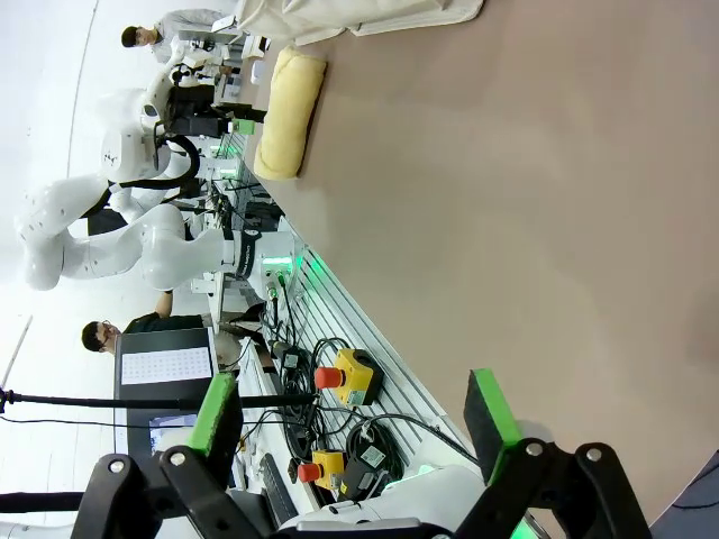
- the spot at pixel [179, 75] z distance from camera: 0.6 m.
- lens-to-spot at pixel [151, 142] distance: 0.6 m.
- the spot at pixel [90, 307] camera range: 3.9 m.
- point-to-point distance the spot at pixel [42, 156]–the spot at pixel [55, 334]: 2.0 m.
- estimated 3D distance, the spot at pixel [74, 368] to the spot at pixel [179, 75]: 3.8 m.
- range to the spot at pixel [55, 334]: 3.4 m.
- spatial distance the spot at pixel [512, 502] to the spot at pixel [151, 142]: 0.7 m.
